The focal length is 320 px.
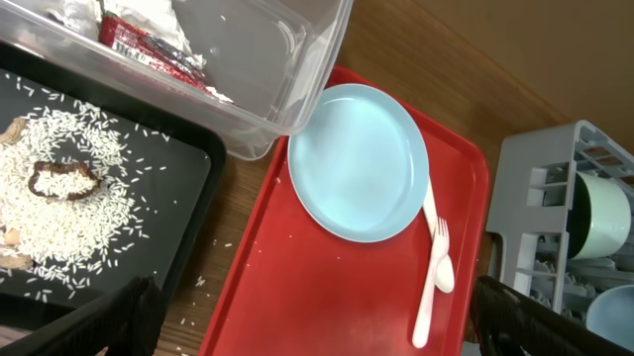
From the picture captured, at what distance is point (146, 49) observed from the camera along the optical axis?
275mm

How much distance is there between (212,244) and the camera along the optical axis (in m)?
0.312

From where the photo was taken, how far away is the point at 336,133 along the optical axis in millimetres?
380

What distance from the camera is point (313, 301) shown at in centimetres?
34.0

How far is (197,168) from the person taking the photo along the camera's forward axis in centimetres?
31.6

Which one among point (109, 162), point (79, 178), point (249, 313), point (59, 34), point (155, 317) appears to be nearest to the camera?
point (155, 317)

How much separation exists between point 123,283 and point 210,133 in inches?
5.96

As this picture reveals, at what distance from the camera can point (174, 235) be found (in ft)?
0.981

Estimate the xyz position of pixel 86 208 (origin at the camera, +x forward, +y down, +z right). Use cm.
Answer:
(27.4, 2.5, -19.9)

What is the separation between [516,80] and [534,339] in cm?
58.9

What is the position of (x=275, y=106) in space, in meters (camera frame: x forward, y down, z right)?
(0.355, -0.080, -0.046)

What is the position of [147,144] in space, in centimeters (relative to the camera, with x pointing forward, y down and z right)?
(30.1, -3.2, -16.1)

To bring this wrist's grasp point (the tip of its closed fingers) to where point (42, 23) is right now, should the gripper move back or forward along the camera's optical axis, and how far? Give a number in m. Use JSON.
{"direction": "forward", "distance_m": 0.100}

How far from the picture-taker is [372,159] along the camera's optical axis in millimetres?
395

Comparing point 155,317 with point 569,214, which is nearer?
point 155,317

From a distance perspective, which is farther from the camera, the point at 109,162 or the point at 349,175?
the point at 349,175

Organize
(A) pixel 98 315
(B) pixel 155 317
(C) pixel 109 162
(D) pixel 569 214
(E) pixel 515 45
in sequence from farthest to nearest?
1. (E) pixel 515 45
2. (D) pixel 569 214
3. (C) pixel 109 162
4. (B) pixel 155 317
5. (A) pixel 98 315

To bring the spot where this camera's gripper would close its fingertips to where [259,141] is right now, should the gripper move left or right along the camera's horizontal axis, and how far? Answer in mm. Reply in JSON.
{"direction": "left", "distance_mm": 56}

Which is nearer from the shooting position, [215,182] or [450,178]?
[215,182]

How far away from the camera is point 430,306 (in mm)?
385

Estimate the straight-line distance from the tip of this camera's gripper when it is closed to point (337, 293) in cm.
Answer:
27.3

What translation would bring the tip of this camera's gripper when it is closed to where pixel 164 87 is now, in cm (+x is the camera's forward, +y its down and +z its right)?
(14.2, -10.2, -11.3)

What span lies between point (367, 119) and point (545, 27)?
29.4 centimetres

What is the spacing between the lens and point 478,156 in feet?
1.489

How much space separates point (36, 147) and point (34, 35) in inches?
3.77

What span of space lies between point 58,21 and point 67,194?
139mm

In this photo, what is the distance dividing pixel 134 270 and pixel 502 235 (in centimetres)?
43.6
